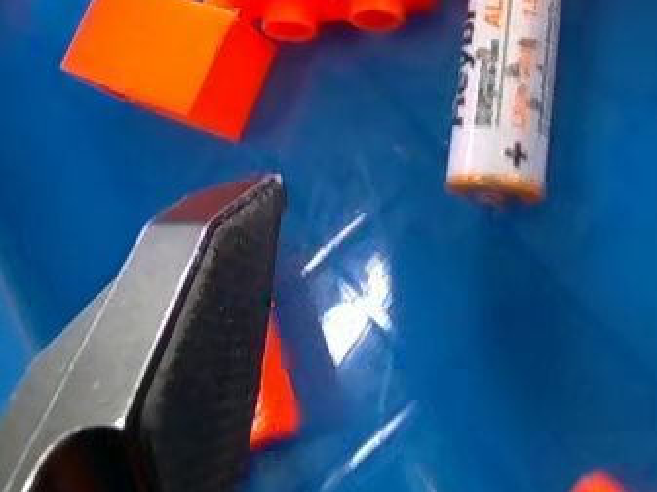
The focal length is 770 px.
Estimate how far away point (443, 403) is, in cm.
12.0
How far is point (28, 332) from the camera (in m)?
0.149
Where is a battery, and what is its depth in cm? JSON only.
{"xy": [503, 110], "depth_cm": 11.8}
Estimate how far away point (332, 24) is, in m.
0.147
